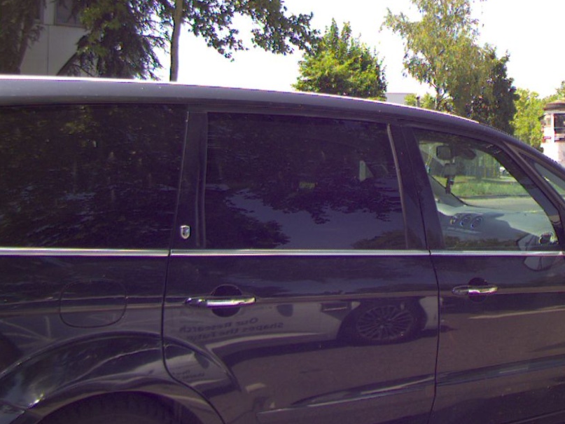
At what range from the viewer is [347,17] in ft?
113

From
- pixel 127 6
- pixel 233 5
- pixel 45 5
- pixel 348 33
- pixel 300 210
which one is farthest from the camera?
pixel 348 33

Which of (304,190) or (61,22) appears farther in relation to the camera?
(61,22)

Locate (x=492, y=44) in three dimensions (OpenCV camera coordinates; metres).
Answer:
(13.52, -10.29, 42.49)

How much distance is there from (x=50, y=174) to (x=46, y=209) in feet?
0.49

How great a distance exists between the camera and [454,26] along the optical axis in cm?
3800

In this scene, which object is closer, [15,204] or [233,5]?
[15,204]

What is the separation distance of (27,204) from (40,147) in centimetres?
19

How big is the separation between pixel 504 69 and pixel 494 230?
42.6 metres

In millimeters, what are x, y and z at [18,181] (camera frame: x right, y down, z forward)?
(-812, -98, 2266)

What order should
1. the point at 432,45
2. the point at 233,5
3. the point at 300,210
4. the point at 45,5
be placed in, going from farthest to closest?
the point at 432,45 > the point at 45,5 > the point at 233,5 > the point at 300,210

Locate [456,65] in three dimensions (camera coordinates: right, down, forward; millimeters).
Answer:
(9675, -7749, 36937)

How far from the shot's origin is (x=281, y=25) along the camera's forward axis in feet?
58.3

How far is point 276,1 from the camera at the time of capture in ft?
57.9

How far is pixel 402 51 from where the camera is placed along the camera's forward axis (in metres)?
40.0

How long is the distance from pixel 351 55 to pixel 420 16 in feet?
25.6

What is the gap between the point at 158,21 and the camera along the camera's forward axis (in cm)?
2137

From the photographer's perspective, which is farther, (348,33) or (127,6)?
(348,33)

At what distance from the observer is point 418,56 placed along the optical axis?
129 feet

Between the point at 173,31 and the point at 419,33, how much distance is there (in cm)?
2330

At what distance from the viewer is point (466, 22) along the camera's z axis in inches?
1561

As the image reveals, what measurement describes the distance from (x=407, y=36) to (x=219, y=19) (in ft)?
68.7

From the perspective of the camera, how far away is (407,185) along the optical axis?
15.0ft
